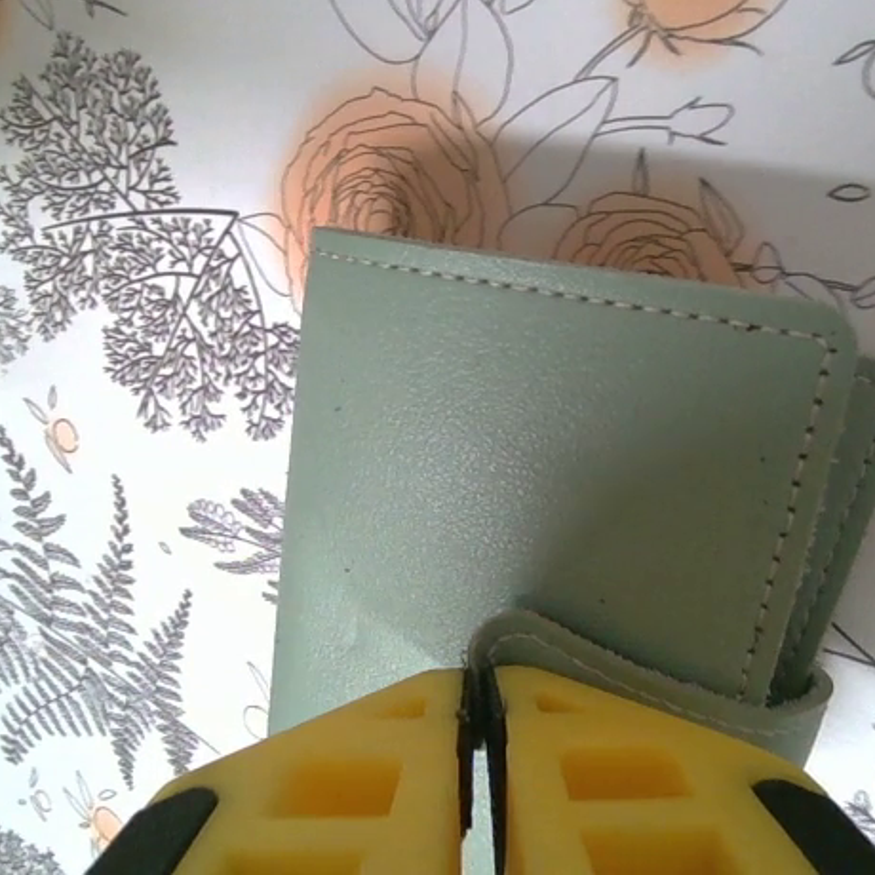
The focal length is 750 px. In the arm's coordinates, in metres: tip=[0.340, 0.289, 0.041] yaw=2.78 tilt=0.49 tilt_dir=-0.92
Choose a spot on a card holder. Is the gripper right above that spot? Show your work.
Card holder: pixel (563, 457)
Going straight down, the gripper lands at: (552, 612)
Gap right in the picture ~ 0.009 m
Gap up in the picture ~ 0.032 m
Picture right, in the arm's axes = (cos(yaw), sin(yaw)) = (cos(2.78), sin(2.78)) = (-0.935, 0.354)
Picture up, in the arm's axes = (-sin(yaw), cos(yaw)) = (-0.354, -0.935)
Move = gap right * picture right + gap up * picture up = 0.009 * (-0.935, 0.354) + 0.032 * (-0.354, -0.935) = (-0.020, -0.027) m
Goal = tip + move = (0.340, 0.289) + (-0.020, -0.027) = (0.320, 0.262) m
Distance to move = sqrt((-0.020)**2 + (-0.027)**2) = 0.034 m
Lined up (within 0.02 m)? 0.034 >= 0.02, so no
